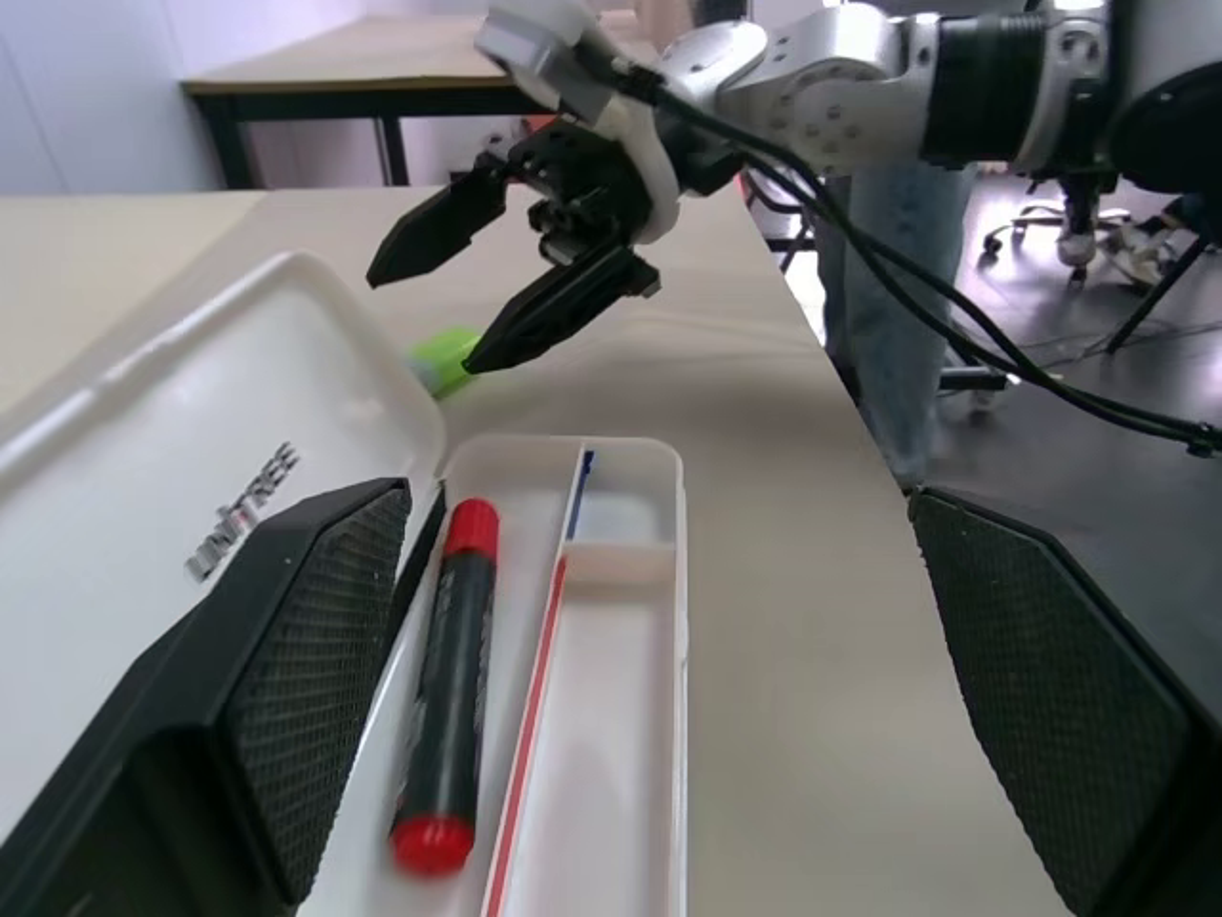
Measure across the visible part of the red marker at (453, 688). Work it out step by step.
Actual size ~ 1.7 cm
Edges: (420, 682), (485, 694)
Size in the image = sqrt((485 - 420)**2 + (694 - 682)**2) = 66 px
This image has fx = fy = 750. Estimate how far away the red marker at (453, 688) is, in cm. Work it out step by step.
Depth = focal length * actual size / size in the image = 750 * 1.7 / 66 = 19.3 cm
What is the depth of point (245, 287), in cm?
21.0
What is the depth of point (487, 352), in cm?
29.3
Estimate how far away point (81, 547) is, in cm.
14.6
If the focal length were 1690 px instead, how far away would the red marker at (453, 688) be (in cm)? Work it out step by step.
Depth = focal length * actual size / size in the image = 1690 * 1.7 / 66 = 43.5 cm
